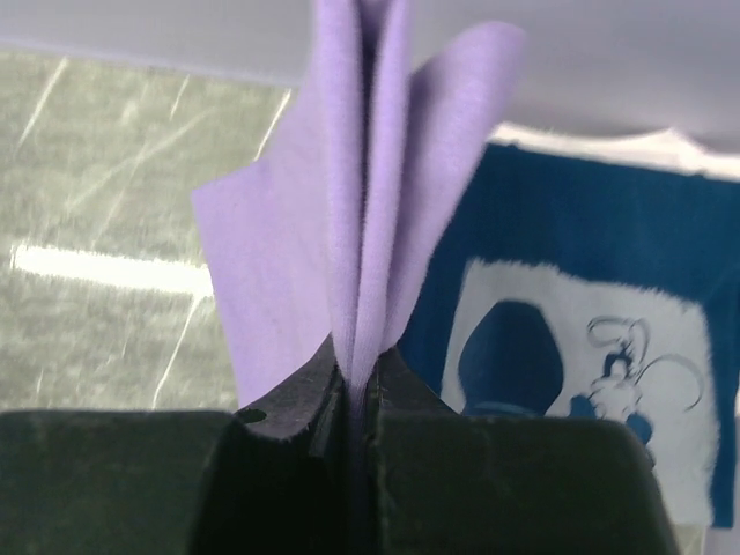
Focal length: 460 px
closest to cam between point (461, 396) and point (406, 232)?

Going with point (406, 232).

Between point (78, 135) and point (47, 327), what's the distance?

Looks like 12.8cm.

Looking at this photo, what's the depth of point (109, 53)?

29.7cm.

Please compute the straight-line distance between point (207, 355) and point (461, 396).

Approximately 16.7cm.

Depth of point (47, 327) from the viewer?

29.5cm from the camera.

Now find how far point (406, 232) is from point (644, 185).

Around 22.9cm, point to point.

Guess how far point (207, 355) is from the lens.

It's about 30.0cm away.

